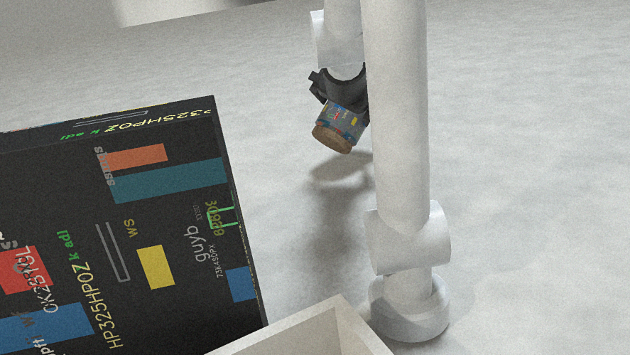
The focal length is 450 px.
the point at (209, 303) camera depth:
37 centimeters
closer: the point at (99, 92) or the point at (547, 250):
the point at (547, 250)
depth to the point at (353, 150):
87 centimeters
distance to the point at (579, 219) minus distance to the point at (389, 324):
14 centimeters
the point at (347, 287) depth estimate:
52 centimeters
